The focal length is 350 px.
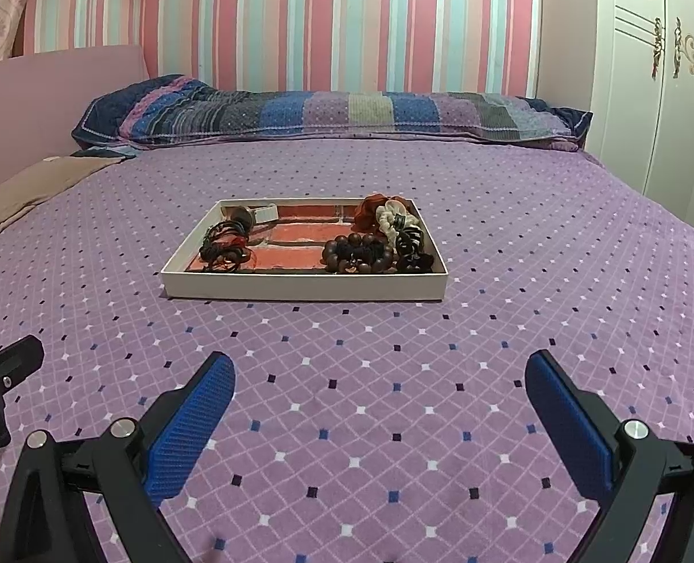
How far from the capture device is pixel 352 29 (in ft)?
4.885

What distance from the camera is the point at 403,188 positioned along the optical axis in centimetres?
71.0

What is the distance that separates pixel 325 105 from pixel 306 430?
47.05 inches

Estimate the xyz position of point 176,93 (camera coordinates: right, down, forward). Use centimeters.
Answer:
(-89.0, -92.6, 146.7)

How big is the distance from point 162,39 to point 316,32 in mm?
960

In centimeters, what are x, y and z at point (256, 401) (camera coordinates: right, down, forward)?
(-7.5, 9.8, 27.4)

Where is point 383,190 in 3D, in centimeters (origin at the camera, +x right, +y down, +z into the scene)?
(7.4, -18.5, 70.2)

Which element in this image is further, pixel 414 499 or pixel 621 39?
pixel 621 39

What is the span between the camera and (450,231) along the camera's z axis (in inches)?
21.45

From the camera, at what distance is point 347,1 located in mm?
1402

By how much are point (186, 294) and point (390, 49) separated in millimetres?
1709

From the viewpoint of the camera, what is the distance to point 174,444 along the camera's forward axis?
75 mm

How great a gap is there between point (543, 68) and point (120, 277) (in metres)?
2.005

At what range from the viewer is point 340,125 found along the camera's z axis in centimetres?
116.8

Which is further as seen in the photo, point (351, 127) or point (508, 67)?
point (508, 67)

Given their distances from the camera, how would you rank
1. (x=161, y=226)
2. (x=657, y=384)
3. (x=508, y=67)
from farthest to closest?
(x=508, y=67) → (x=161, y=226) → (x=657, y=384)

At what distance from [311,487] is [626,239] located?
0.655m

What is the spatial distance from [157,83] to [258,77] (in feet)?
1.845

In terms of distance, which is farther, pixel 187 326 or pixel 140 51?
pixel 140 51

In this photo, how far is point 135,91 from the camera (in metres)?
1.344

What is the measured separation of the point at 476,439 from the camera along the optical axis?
235 mm

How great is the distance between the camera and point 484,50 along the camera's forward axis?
1469 mm

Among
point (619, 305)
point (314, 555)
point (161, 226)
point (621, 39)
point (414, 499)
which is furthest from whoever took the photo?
point (621, 39)
